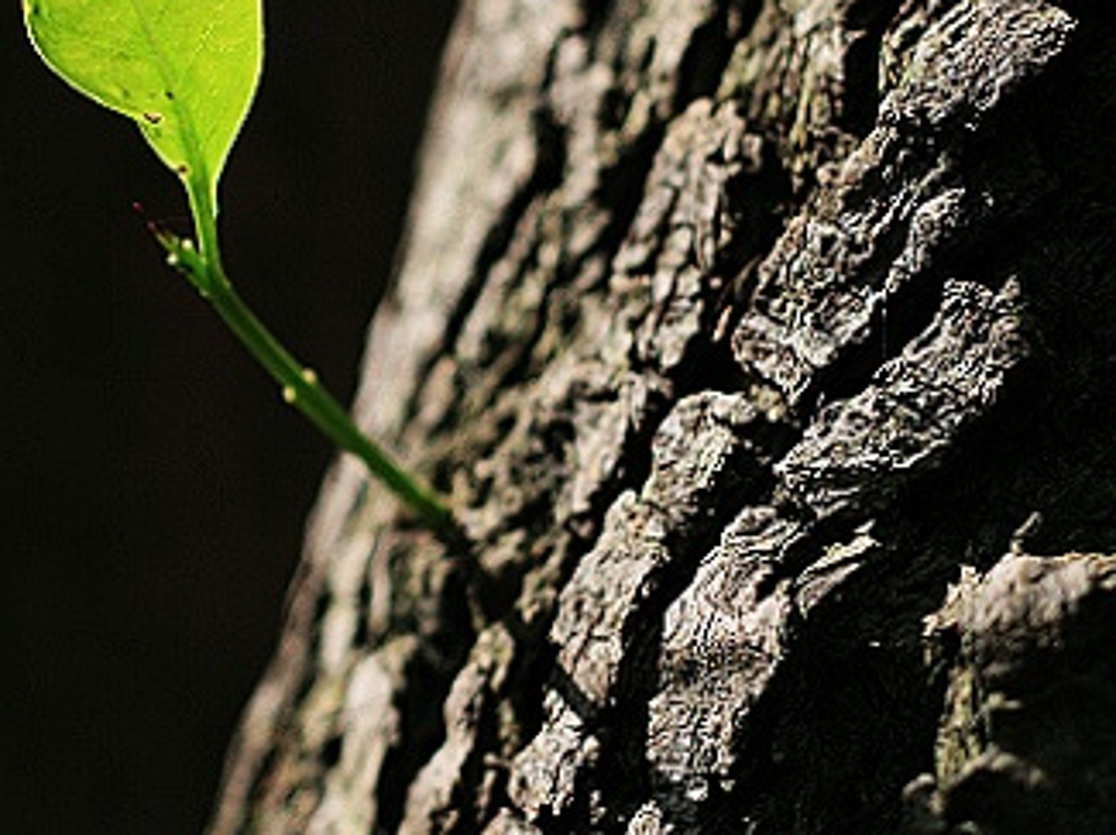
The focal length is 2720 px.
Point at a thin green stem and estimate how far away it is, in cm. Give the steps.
Position in the image: (300, 376)
Edges: (159, 228), (448, 537)
Size in pixels = sqrt((448 - 159)^2 + (537 - 228)^2) = 423 px
Actual size ≈ 5.1 cm
Distance = focal length * actual size / size in pixels = 2720 * 5.1 / 423 = 32.8 cm
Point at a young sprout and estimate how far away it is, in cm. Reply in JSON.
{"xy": [183, 94], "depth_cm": 30.6}
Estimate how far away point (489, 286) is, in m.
0.356
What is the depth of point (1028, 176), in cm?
30.6
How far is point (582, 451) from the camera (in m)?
0.330
